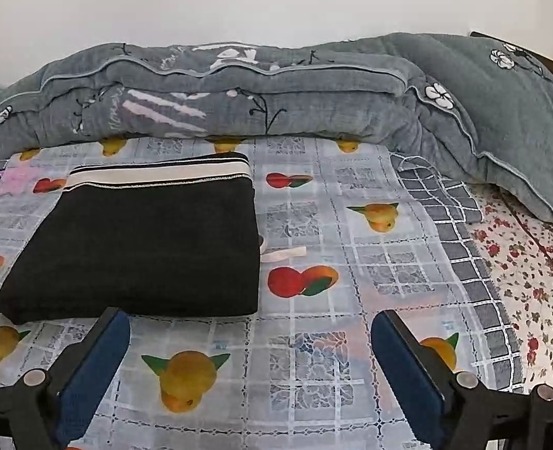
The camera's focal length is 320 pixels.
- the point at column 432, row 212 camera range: 18 in.
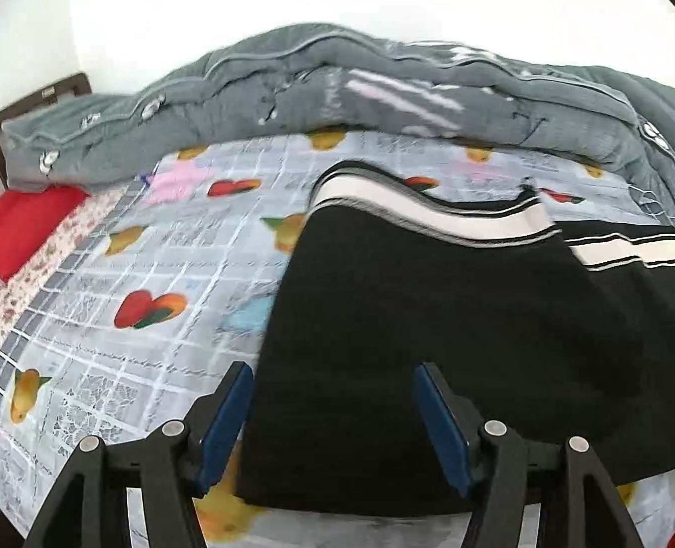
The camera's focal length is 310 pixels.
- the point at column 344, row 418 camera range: 5 in.
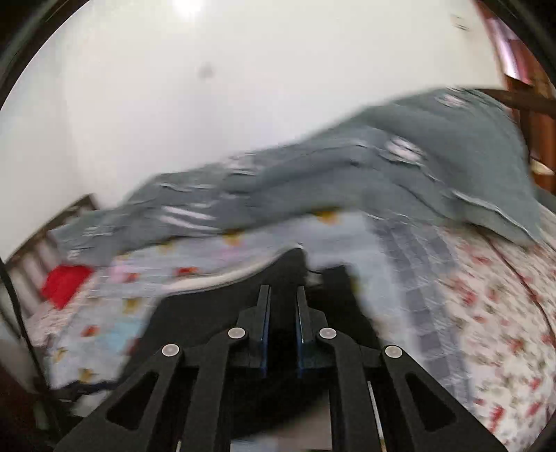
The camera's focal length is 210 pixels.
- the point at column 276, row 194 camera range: 18 in.
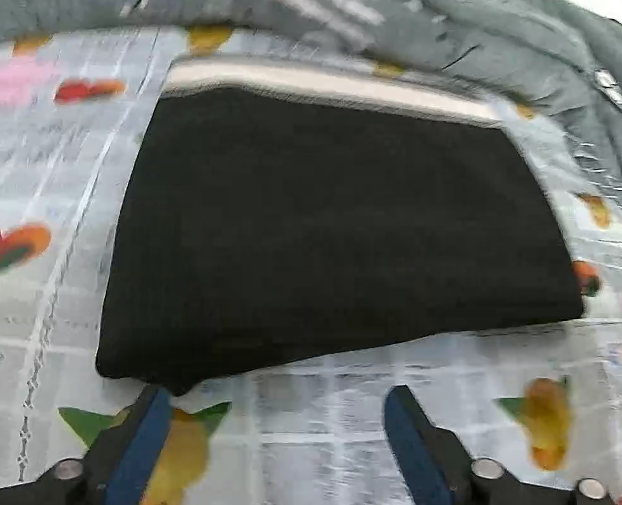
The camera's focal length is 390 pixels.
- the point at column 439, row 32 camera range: 17 in.
